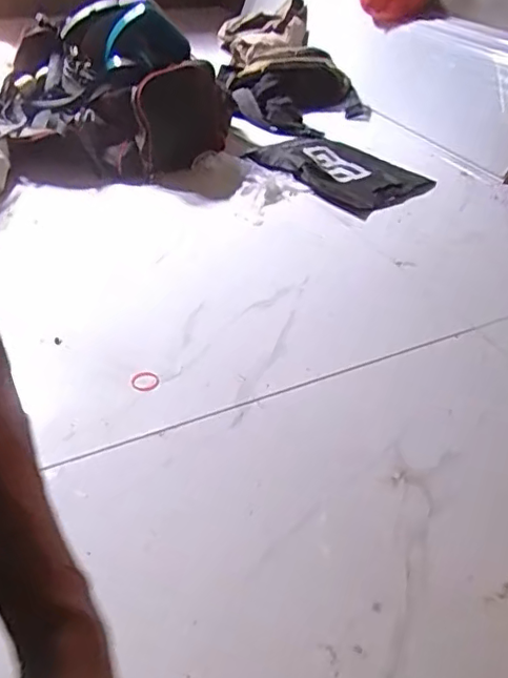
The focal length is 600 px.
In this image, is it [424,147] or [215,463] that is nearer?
[215,463]

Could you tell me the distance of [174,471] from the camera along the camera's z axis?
606 mm

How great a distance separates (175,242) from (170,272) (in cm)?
10.3

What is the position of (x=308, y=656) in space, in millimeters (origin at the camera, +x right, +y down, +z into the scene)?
(43, 247, 474)

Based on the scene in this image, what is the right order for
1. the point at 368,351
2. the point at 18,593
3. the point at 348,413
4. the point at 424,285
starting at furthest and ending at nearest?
the point at 424,285
the point at 368,351
the point at 348,413
the point at 18,593

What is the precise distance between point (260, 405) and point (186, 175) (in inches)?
26.75

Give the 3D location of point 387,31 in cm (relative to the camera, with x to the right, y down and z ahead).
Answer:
(34.0, -78.5, 149.8)

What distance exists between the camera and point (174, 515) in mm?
564

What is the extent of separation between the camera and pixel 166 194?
111.8 cm

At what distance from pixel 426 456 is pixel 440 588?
147 millimetres

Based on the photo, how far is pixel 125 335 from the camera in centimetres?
81.9

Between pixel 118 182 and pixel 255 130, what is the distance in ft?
1.409

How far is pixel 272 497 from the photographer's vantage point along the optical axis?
23.11 inches

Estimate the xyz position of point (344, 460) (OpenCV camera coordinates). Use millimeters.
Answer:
(94, 127, 628)

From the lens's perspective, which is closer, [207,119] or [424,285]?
[424,285]

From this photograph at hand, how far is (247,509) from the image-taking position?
0.578 m

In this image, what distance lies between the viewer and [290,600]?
19.93 inches

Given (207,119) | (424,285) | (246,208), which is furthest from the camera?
(207,119)

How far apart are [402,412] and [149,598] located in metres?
0.344

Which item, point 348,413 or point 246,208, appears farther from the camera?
point 246,208

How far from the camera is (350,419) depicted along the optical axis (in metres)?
0.675

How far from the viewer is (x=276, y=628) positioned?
48.8 cm

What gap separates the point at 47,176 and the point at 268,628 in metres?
0.914
